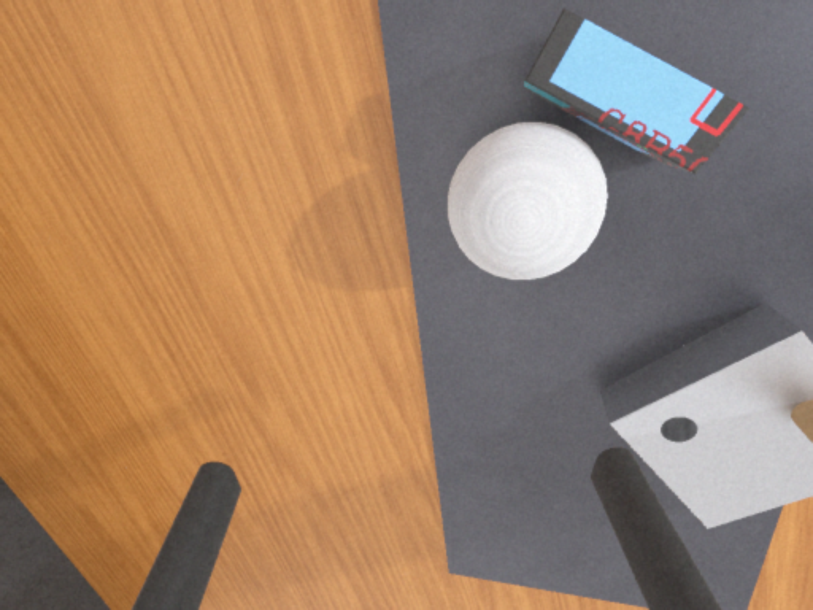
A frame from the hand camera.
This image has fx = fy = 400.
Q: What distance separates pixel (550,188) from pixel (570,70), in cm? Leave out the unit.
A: 4.0
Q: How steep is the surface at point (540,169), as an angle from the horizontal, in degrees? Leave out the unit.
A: 35
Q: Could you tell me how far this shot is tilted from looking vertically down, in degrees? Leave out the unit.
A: 29
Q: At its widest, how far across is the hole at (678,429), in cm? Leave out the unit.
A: 1.7
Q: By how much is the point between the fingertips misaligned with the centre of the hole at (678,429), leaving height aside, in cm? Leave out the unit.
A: 12.6
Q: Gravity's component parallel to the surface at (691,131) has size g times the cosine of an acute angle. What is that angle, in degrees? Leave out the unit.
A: 90
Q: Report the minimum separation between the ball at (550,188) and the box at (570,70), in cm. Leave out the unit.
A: 0.7
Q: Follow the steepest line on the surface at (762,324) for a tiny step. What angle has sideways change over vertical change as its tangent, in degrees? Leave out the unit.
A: 0
